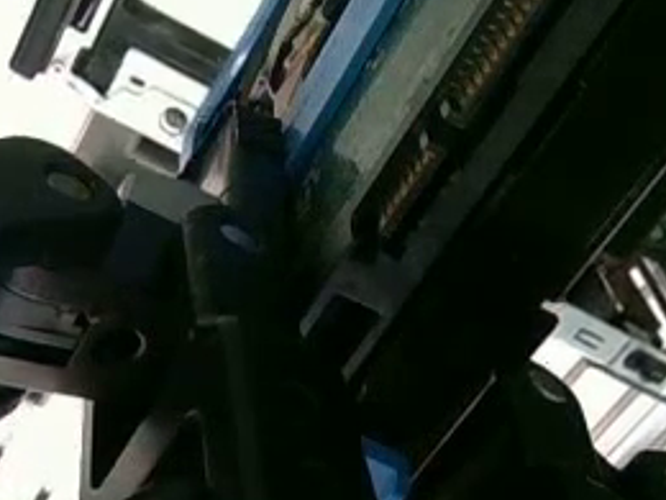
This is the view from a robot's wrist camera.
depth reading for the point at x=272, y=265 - 0.117m
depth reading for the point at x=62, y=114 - 0.526m
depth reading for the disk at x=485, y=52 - 0.114m
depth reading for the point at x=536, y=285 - 0.120m
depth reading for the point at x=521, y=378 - 0.125m
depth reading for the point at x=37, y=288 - 0.107m
